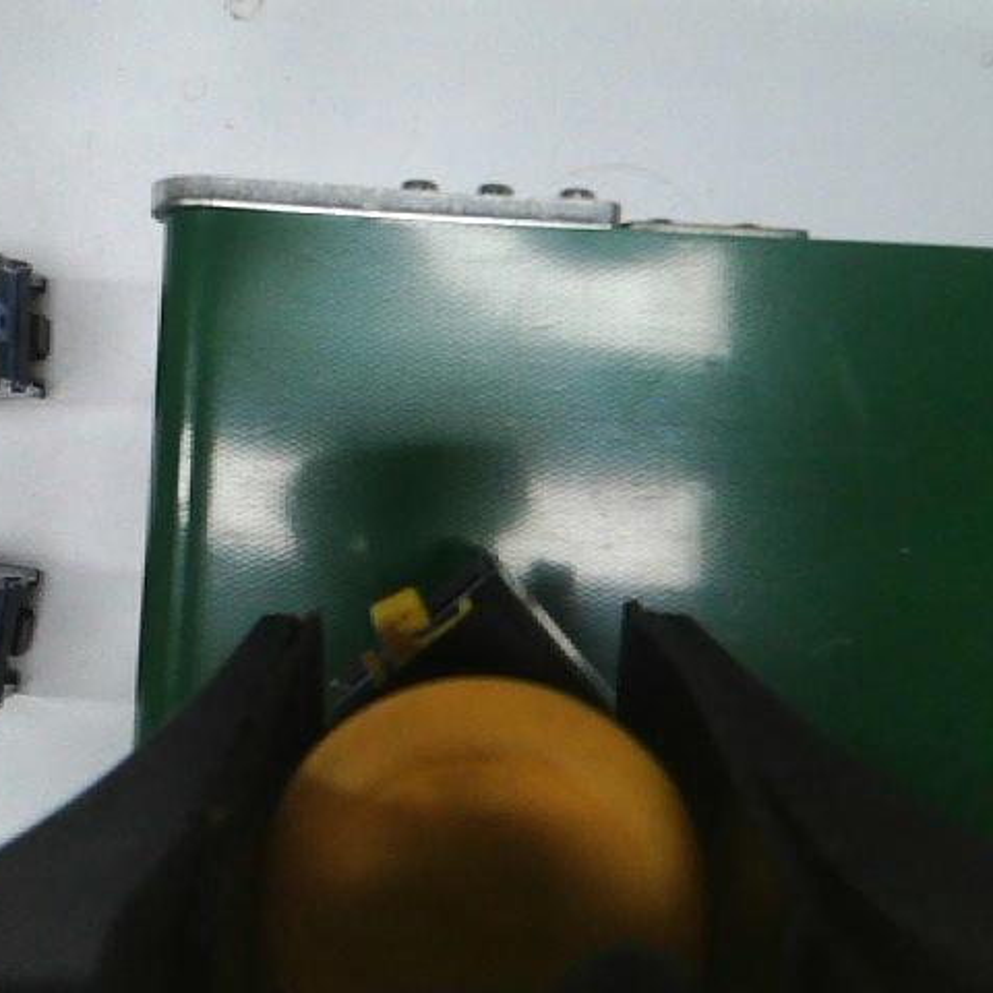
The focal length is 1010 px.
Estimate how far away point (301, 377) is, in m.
0.171
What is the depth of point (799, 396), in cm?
17.3
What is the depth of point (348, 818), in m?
0.094
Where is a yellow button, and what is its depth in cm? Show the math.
Position in the image: (487, 826)
Opposite edges: (272, 834), (691, 834)
Apparent size = 691 − 272 = 419 px
Real size ≈ 4.0 cm
Depth = focal length × real size ÷ apparent size = 1010 × 4.0 ÷ 419 = 9.6 cm
